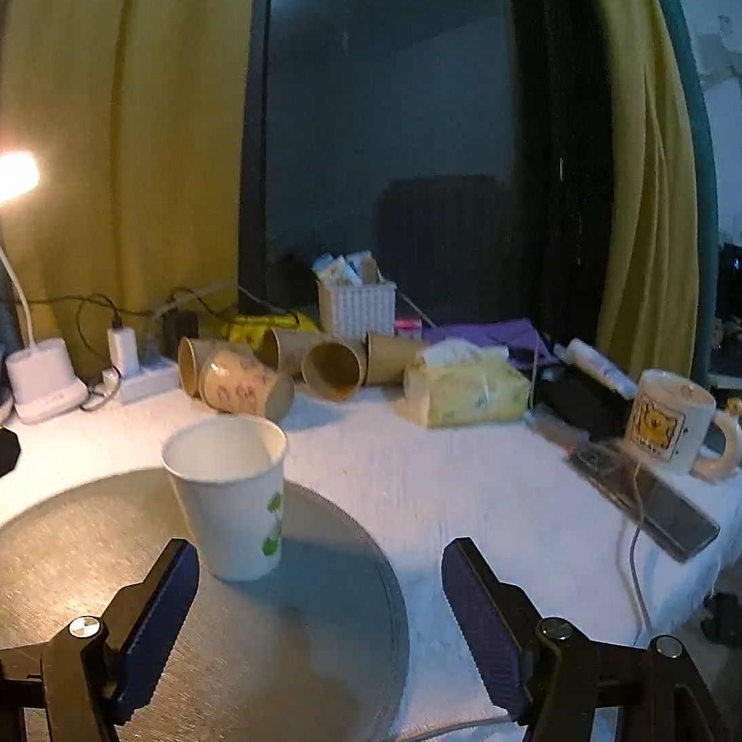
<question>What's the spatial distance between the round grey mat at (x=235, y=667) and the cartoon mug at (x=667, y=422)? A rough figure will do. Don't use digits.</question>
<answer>Forty-three centimetres.</answer>
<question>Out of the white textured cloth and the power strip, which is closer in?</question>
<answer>The white textured cloth.</answer>
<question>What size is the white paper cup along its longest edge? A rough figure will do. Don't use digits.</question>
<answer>Ten centimetres.</answer>
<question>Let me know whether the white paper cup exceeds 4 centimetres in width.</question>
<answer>Yep.</answer>
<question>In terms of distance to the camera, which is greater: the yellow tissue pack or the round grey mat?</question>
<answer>The yellow tissue pack.</answer>
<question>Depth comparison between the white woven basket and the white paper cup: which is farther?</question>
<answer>The white woven basket.</answer>
